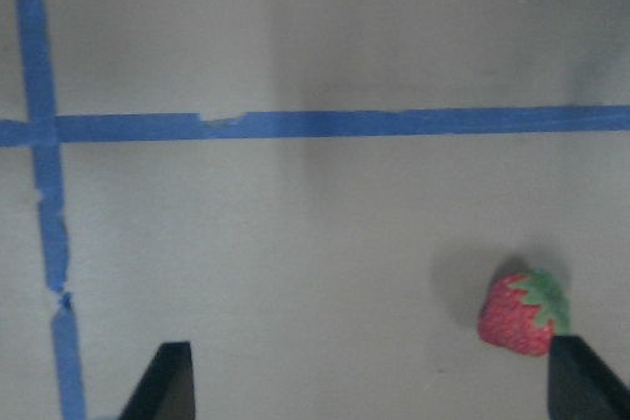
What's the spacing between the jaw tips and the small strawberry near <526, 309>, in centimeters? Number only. 8.1
